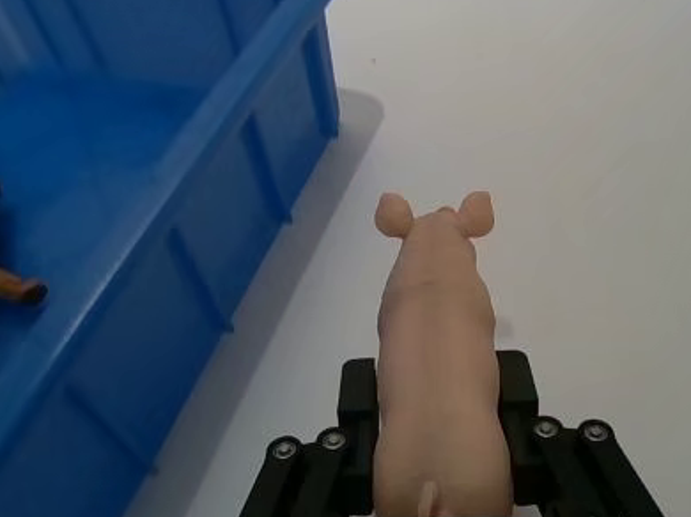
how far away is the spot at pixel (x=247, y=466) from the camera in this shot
20.3 cm.

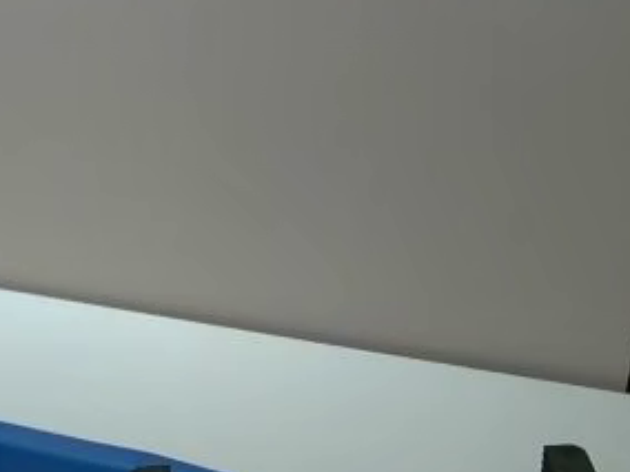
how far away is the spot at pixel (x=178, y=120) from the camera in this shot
57.8 cm.

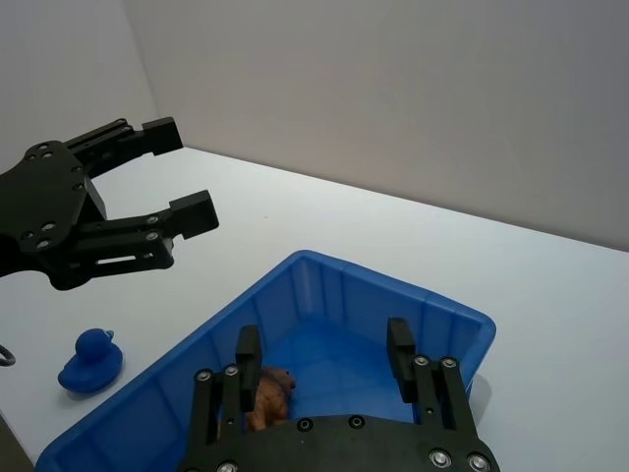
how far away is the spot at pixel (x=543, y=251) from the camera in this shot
41.3 cm.

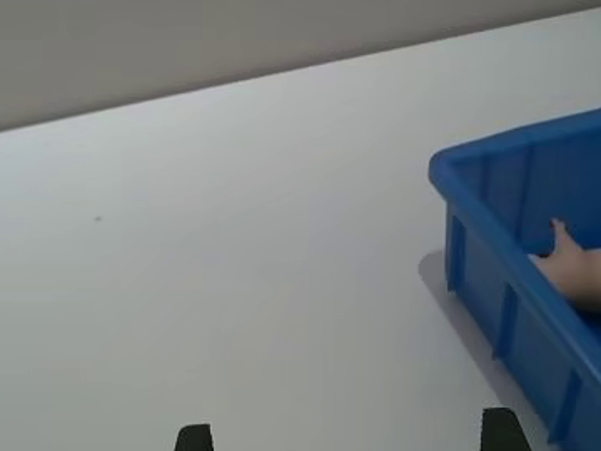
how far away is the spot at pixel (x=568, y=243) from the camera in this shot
29.2 cm.

